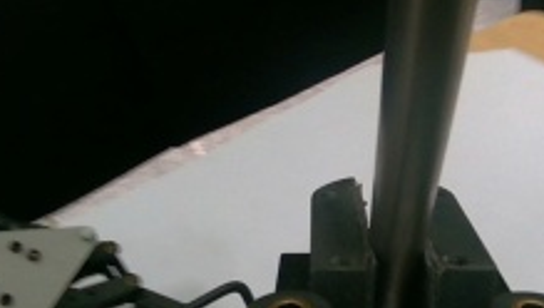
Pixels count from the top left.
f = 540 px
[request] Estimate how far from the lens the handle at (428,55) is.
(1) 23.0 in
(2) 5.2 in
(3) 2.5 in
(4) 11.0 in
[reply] 3
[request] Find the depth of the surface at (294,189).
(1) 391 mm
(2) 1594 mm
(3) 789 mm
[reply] 1
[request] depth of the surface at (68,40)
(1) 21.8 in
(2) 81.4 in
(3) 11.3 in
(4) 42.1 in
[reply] 4
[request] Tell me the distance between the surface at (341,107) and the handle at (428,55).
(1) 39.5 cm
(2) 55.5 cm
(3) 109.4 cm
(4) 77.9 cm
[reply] 1
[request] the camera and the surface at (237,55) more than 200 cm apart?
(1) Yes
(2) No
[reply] 2
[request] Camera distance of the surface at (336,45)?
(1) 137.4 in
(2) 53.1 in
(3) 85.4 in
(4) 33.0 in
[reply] 2
